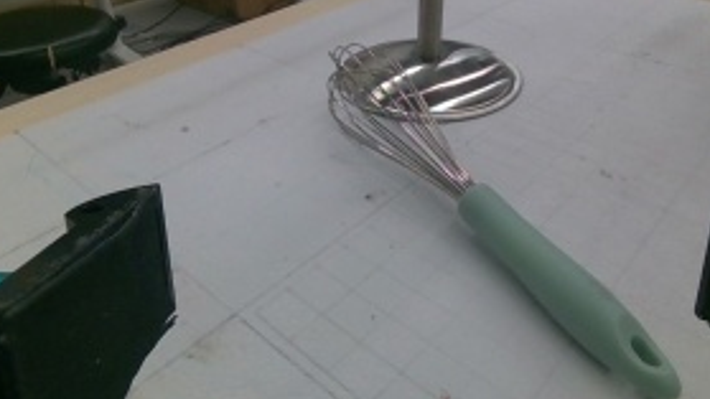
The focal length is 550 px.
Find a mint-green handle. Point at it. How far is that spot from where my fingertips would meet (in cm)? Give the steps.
Where the fingertips would meet: at (426, 214), depth ≈ 11.4 cm
Mint-green handle: at (586, 311), depth ≈ 22.8 cm
Forward = object depth - fingertip depth = 22.8 - 11.4 = 11.4 cm
Right of the fingertips ≈ 7.6 cm
Down from the fingertips ≈ 4.8 cm
Total distance = √(forward² + right² + down²) = √(11.4² + 7.6² + 4.8²) = 14.5 cm
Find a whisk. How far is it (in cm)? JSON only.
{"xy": [380, 113], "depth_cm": 40.1}
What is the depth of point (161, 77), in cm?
46.1
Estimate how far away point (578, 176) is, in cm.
33.8
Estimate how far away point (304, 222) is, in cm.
30.8
